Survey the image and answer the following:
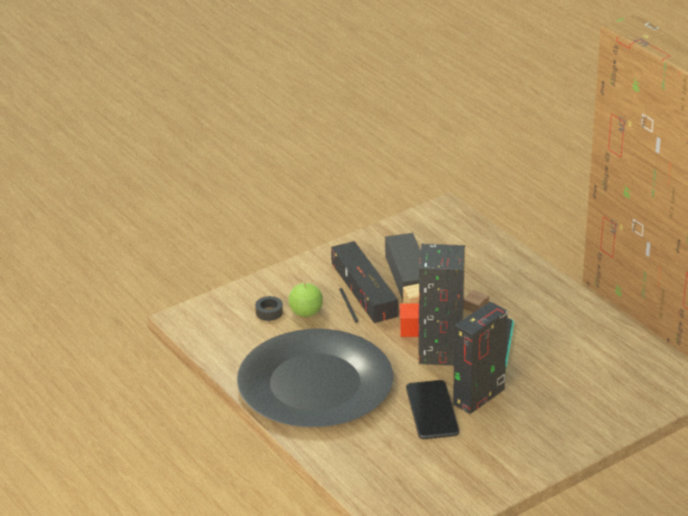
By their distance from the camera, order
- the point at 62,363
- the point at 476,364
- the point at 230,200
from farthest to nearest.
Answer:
1. the point at 230,200
2. the point at 62,363
3. the point at 476,364

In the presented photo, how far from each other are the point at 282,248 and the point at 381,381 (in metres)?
1.812

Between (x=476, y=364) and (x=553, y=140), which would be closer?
(x=476, y=364)

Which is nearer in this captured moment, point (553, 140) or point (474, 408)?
point (474, 408)

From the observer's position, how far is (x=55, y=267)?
15.644 ft

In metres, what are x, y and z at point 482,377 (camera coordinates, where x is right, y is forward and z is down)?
(0.230, 2.959, 0.197)

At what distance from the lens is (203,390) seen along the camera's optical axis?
14.216 feet

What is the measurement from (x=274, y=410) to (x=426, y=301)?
31.5cm

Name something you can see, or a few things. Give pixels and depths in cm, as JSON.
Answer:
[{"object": "box", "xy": [365, 282], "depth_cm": 322.3}, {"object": "block", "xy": [403, 260], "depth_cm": 326.8}]

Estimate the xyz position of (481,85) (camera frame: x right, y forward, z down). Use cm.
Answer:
(42.4, 552.1, -53.3)

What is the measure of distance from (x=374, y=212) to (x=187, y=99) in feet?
2.812

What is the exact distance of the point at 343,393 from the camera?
3024 mm

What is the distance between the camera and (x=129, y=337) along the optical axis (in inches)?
177.53

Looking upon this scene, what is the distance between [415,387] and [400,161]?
7.220ft

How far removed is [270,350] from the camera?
311.1cm

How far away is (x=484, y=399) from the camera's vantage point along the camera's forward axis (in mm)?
2993

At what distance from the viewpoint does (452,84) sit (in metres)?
5.529

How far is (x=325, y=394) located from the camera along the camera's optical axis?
3.023 metres
